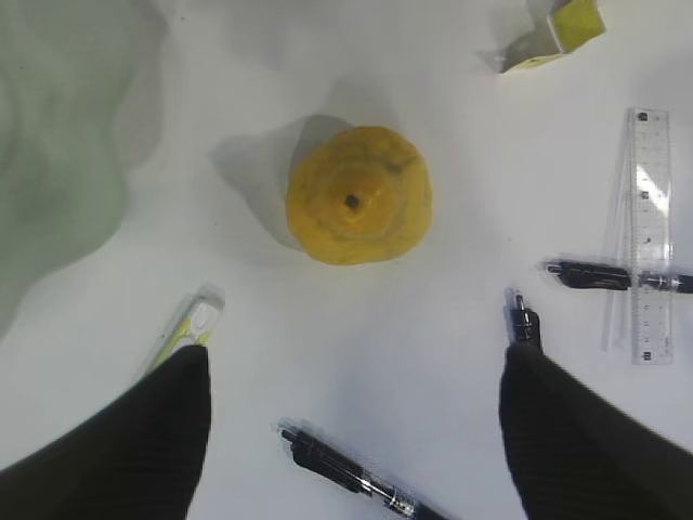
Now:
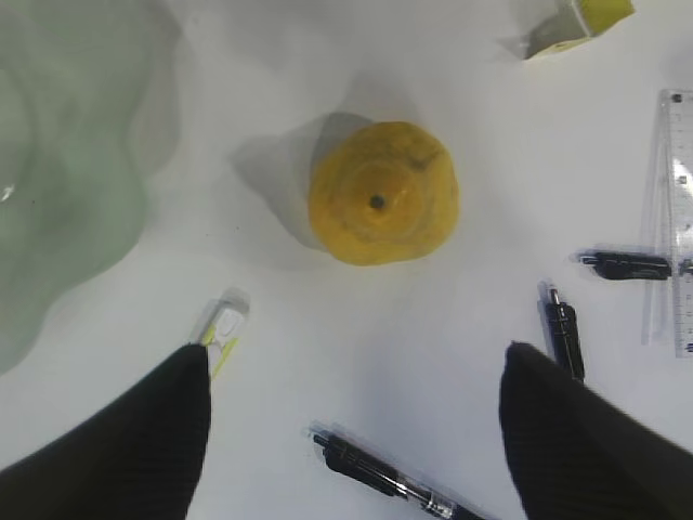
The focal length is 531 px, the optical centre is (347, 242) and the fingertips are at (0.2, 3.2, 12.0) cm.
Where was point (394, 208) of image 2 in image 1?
[368, 208]
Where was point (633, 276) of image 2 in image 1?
[596, 286]
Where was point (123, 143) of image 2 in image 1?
[107, 136]
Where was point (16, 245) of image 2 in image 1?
out of view
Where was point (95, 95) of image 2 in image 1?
[82, 89]
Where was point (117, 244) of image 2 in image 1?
[95, 235]
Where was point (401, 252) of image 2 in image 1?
[374, 253]
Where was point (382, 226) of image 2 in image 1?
[357, 226]
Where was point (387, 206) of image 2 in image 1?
[362, 206]
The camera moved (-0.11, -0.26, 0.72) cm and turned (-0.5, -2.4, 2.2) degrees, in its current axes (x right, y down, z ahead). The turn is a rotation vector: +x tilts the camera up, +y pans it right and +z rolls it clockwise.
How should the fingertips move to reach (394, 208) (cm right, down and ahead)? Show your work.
Same point in image 1: (368, 208)
Lens distortion: small
Without the rotation = (368, 208) rotated by (0.5, 2.4, -2.2) degrees = (389, 202)
Disparity in y = 202 − 208 = -6 px, too small to triangulate
Depth by eye ≈ 20.4 cm
Right of the camera = (x − centre x) × depth ÷ focal length = (394 − 347) × 20.4 ÷ 531 = 1.8 cm
Down from the camera = (y − centre y) × depth ÷ focal length = (208 − 242) × 20.4 ÷ 531 = -1.3 cm
Offset = (right, down, depth) − fingertips = (1.8, -1.3, 20.4) − (0.2, 3.2, 12.0) = (1.6, -4.5, 8.4) cm
Would closing now pinch that exact spot? no
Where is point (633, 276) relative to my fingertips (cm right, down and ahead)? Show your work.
Same point in image 1: (596, 286)
Lens distortion: small
Without the rotation = (596, 286) rotated by (0.5, 2.4, -2.2) degrees = (625, 272)
Disparity in x = 625 − 633 = -8 px, too small to triangulate
Depth by eye ≈ 31.4 cm
Right of the camera ≈ 16.7 cm
Down from the camera ≈ 2.0 cm
Offset = (right, down, depth) − fingertips = (16.7, 2.0, 31.4) − (0.2, 3.2, 12.0) = (16.5, -1.2, 19.4) cm
Would closing now pinch that exact spot? no
